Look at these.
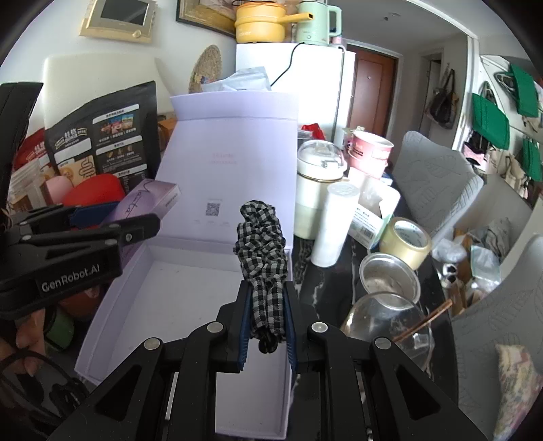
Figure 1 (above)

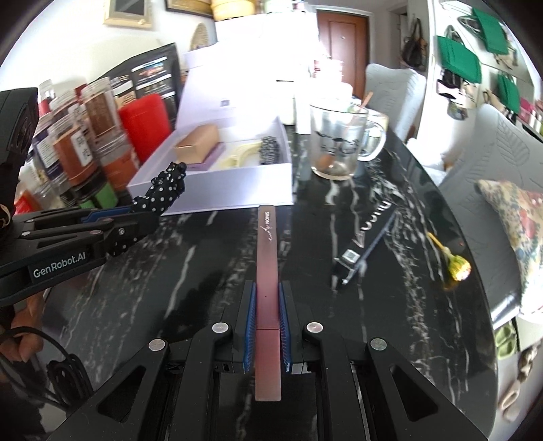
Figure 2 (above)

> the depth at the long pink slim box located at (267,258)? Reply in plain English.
0.130 m.
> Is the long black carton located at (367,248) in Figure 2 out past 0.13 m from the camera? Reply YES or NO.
YES
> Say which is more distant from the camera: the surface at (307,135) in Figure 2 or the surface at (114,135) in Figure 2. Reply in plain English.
The surface at (307,135) in Figure 2 is further away.
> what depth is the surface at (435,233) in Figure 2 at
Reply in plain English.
Depth: 0.212 m.
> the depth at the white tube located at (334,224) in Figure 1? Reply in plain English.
Approximately 0.274 m.
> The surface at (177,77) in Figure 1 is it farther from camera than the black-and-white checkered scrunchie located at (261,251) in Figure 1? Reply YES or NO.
YES
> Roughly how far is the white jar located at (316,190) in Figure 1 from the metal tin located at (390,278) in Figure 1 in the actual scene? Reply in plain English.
That's roughly 0.182 m.
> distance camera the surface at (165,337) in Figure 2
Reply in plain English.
Roughly 0.159 m from the viewpoint.
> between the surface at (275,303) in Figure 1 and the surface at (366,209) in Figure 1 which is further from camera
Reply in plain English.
That's the surface at (366,209) in Figure 1.
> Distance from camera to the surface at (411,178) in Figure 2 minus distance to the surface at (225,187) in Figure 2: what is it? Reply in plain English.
0.050 m behind.
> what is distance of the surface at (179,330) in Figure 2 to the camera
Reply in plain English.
The depth is 0.164 m.
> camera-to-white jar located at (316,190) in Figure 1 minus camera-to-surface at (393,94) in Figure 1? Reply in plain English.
About -2.089 m.
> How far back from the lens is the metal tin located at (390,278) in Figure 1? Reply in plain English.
About 0.281 m from the camera.
